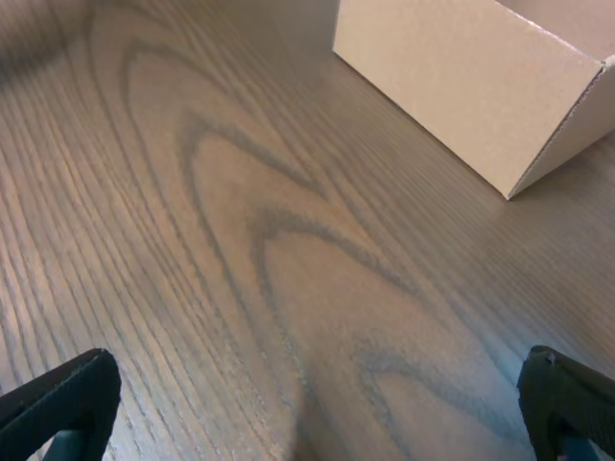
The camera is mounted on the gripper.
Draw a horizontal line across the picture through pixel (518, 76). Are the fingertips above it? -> No
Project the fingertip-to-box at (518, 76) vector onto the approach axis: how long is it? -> ~16.9cm
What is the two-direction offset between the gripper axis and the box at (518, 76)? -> Right: 11.0cm, up: 5.3cm
